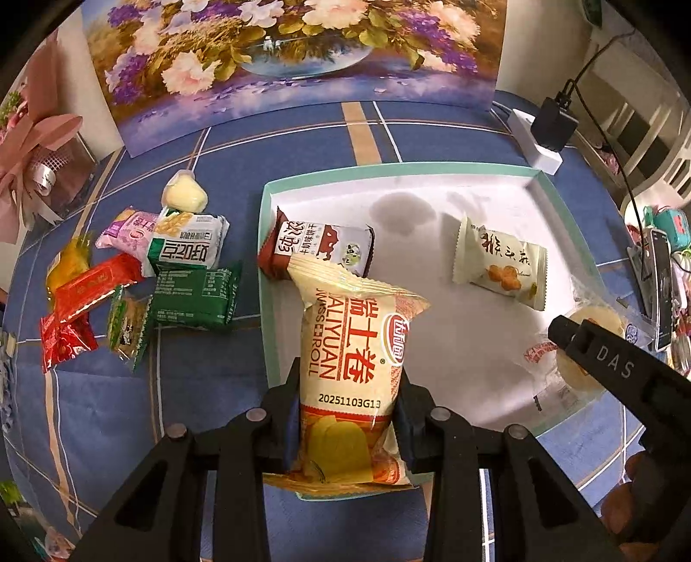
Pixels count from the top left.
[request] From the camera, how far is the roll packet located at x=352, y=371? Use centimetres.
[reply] 8.6
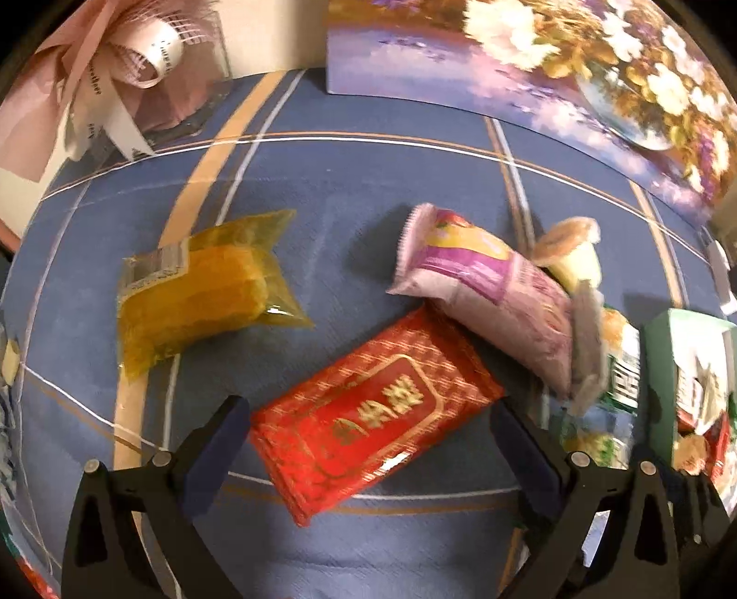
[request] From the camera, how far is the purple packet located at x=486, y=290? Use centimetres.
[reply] 10.4
